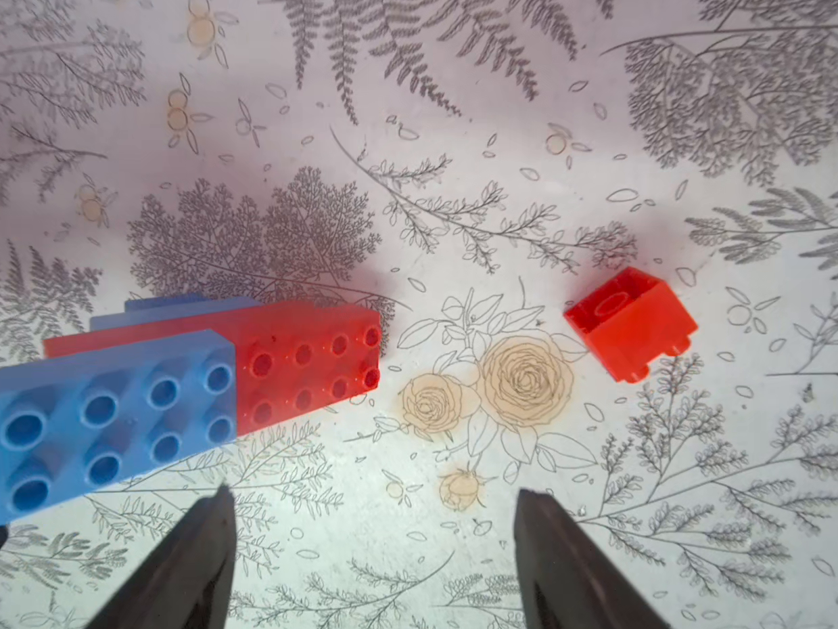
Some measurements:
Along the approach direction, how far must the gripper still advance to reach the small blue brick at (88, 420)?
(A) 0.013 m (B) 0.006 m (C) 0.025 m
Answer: (C)
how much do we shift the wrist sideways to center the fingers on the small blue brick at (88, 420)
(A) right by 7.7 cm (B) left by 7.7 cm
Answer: (B)
